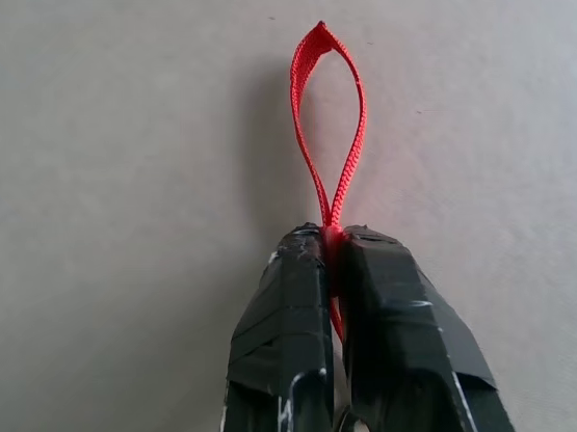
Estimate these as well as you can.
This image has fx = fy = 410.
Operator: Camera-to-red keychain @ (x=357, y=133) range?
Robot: 4.4 in from the camera.
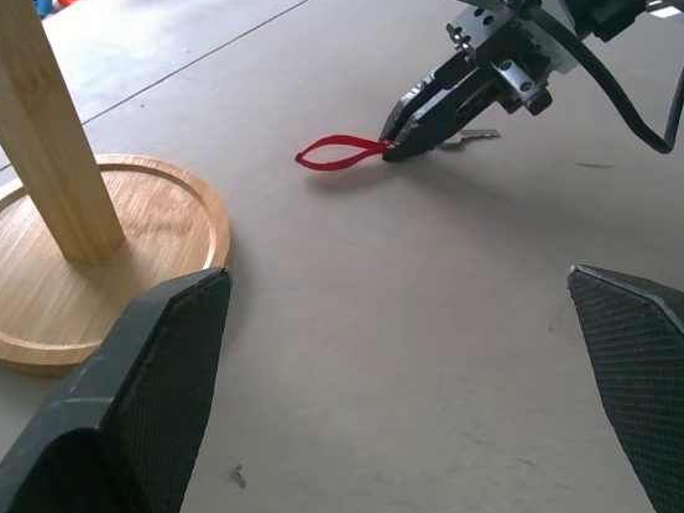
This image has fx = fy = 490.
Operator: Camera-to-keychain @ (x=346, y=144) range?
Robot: 12.4 in from the camera.
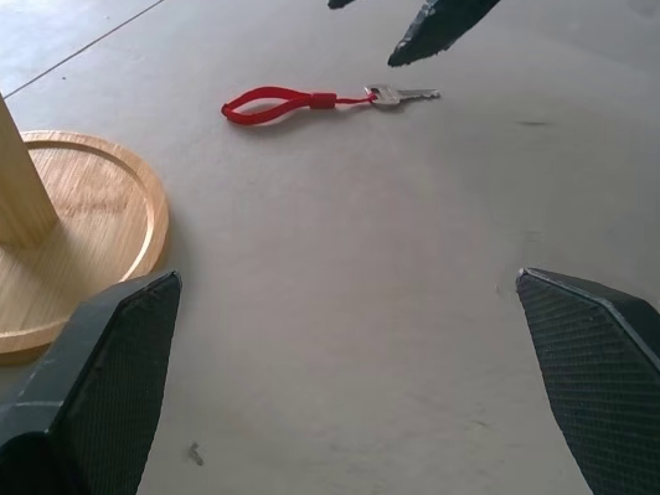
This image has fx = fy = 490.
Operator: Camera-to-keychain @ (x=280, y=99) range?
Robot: 12.3 in from the camera.
